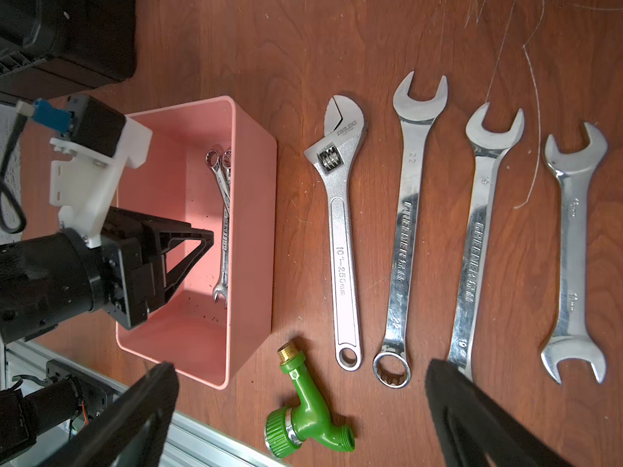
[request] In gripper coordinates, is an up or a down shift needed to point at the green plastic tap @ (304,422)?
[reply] In gripper coordinates, pointing straight at the green plastic tap @ (304,422) requires the gripper to move down.
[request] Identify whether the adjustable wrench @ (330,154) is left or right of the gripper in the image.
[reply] Right for the adjustable wrench @ (330,154).
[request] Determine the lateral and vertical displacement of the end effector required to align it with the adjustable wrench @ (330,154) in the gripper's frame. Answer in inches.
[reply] Go 0.8 in to the right and 1.5 in up.
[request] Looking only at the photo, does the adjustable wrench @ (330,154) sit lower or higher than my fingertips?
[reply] The adjustable wrench @ (330,154) is higher in the photo.
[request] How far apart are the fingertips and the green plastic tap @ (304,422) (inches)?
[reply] 8.0 in in a straight line.
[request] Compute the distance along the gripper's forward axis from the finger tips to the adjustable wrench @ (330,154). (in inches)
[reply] Something like 7.5 in.
